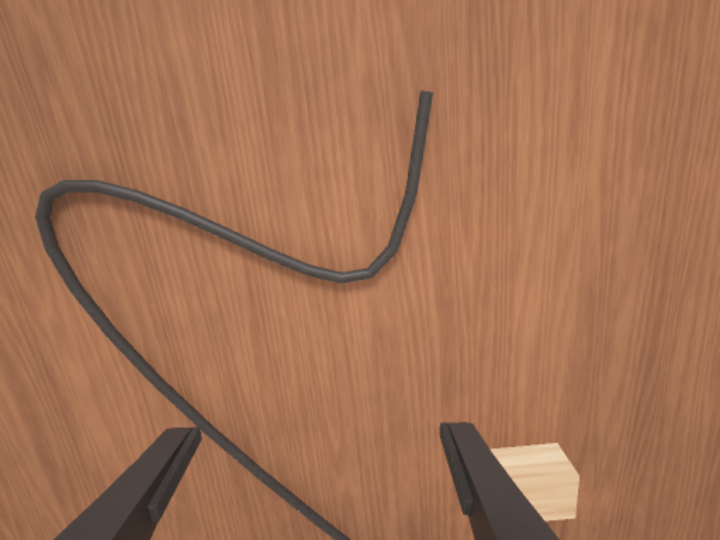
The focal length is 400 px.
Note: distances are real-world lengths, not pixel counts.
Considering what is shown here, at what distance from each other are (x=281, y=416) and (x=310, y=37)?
0.565 feet

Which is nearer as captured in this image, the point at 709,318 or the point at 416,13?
the point at 416,13

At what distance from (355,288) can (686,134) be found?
5.99 inches

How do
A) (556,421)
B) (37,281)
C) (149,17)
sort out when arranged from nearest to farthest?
1. (149,17)
2. (37,281)
3. (556,421)

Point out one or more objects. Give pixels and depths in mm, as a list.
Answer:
- block [543,478]: 190 mm

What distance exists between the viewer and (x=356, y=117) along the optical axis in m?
0.16

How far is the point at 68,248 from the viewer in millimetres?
173

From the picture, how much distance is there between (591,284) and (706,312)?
0.06 metres

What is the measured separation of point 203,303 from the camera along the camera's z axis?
7.16 inches

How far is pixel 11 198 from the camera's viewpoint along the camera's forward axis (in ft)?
0.54

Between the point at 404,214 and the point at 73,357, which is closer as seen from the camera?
the point at 404,214

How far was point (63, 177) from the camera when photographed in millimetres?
163

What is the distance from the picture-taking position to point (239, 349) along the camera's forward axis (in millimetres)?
190

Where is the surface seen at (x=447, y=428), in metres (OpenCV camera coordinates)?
(0.024, 0.042, 0.106)

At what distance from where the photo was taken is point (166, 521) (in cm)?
22.2

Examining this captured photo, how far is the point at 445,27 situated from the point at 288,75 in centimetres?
6.2

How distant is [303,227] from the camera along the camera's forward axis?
17.2 centimetres

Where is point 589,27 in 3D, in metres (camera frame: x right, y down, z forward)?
(0.087, -0.092, 0.150)
